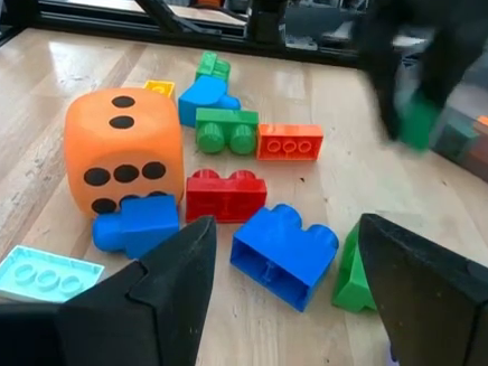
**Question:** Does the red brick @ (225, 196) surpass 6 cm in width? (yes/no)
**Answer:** no

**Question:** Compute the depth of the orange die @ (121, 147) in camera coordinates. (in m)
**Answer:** 0.24 m

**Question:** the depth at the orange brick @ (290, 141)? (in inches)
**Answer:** 14 in

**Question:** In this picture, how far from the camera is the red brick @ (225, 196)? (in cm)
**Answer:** 29 cm

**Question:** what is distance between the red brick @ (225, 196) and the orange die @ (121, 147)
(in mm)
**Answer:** 88 mm

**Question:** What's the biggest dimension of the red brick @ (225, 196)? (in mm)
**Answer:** 62 mm

